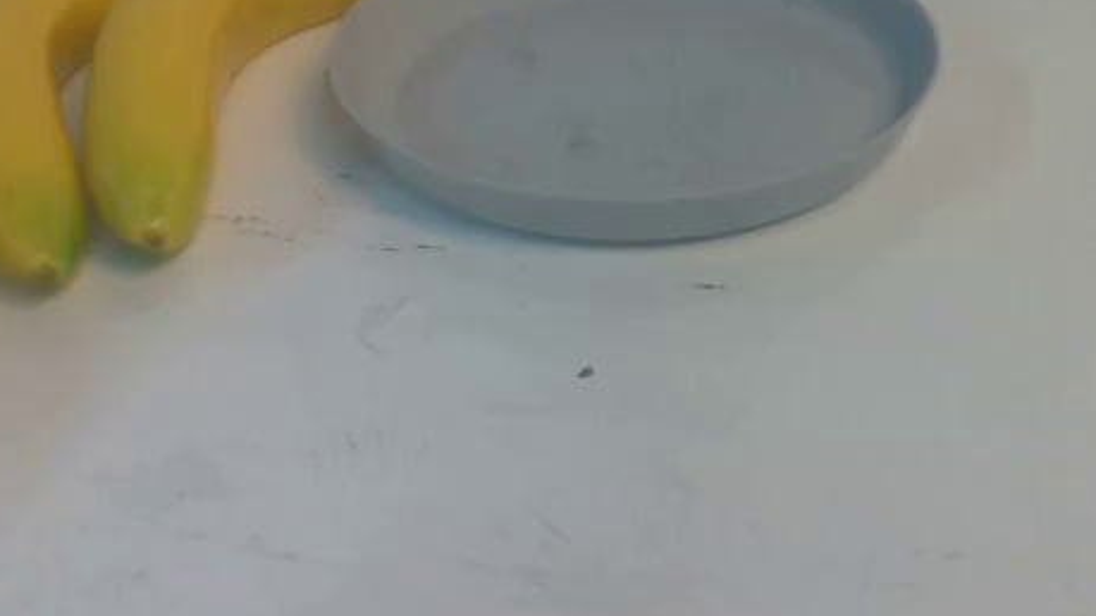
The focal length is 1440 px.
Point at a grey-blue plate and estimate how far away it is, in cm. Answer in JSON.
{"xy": [636, 199], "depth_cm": 39.4}
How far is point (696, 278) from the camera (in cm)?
39.4
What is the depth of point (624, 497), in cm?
33.0
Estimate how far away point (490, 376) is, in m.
0.362
